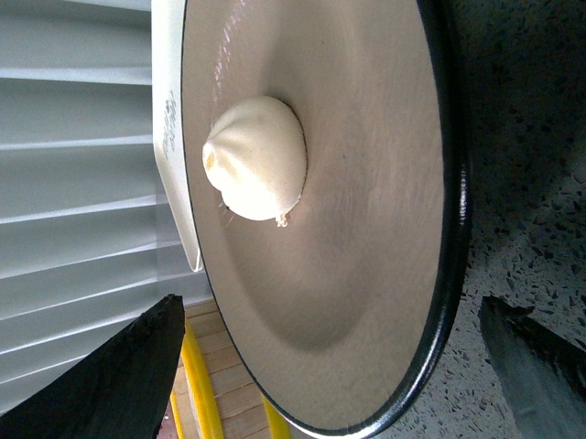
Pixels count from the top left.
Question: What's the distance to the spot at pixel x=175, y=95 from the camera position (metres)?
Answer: 0.465 metres.

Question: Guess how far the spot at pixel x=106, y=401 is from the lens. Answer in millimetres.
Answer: 67 millimetres.

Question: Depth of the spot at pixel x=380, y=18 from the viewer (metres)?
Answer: 0.090 metres.

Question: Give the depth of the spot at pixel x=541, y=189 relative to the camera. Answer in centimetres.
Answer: 9.9 centimetres.

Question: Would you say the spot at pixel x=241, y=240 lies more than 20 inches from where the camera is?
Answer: No.

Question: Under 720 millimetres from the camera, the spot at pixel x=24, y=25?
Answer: Yes.

